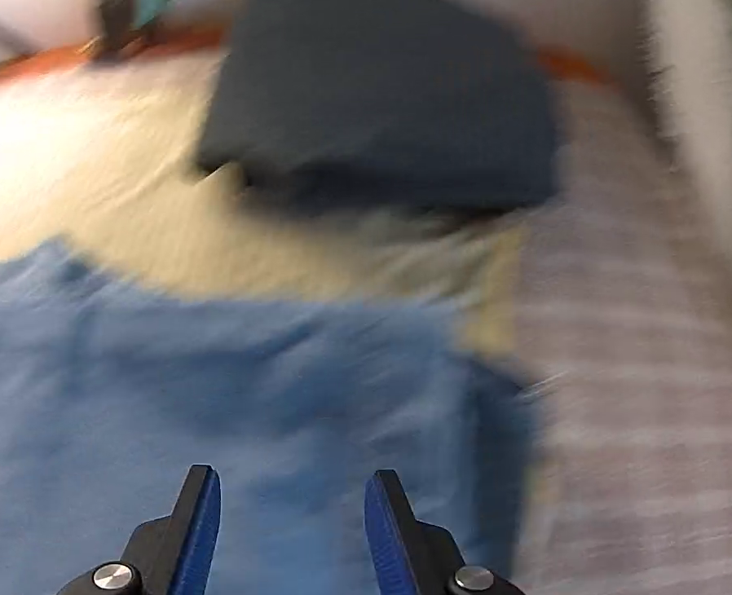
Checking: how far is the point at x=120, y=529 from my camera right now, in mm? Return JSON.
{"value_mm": 182}
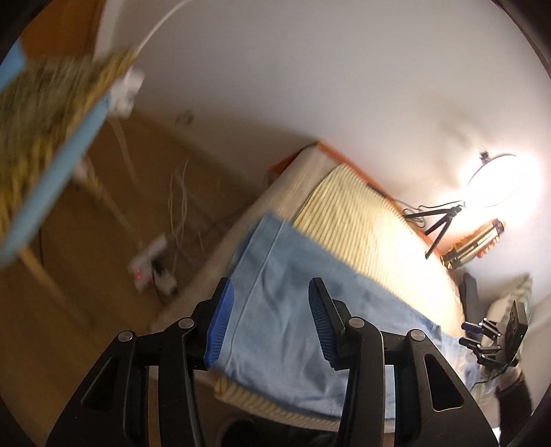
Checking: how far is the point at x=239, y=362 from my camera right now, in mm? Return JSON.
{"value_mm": 188}
